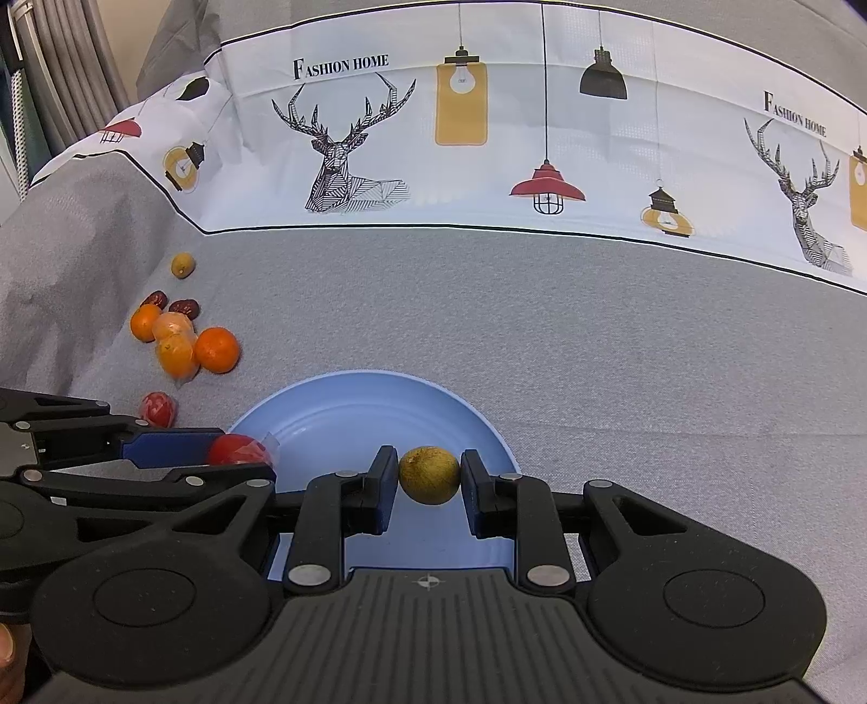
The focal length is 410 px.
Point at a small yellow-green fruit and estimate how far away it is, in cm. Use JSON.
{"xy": [429, 475], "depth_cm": 13.1}
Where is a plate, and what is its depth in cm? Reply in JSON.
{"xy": [353, 410], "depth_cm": 26.2}
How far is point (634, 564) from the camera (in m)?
0.06
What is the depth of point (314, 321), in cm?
33.0
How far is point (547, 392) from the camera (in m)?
0.27
